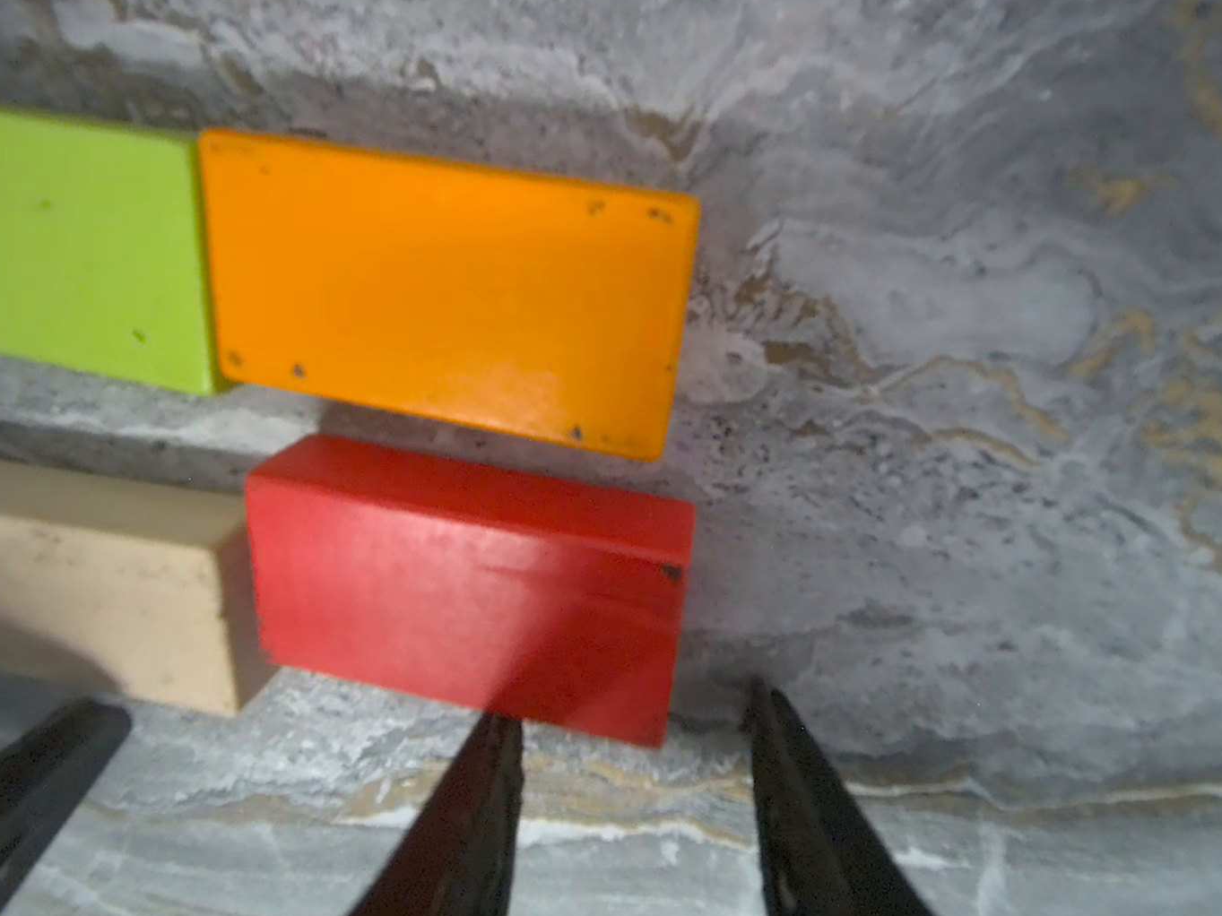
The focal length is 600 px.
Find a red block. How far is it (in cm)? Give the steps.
Pixel: (466, 587)
Edges: (250, 548), (681, 627)
Size in the image = √((681 - 250)² + (627 - 548)²) = 438 px
Real size ≈ 6.0 cm
Depth = focal length × real size / size in the image = 600 × 6.0 / 438 = 8.2 cm
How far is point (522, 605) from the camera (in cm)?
8.0
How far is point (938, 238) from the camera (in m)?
0.074
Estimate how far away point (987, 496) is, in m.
0.081
